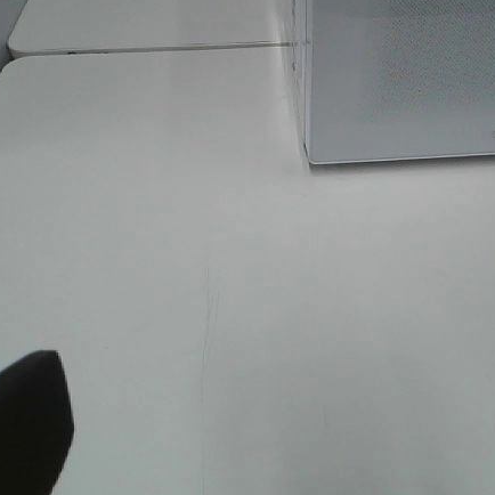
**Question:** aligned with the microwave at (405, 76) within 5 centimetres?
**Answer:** No

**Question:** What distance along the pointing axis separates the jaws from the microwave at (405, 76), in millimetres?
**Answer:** 397 millimetres

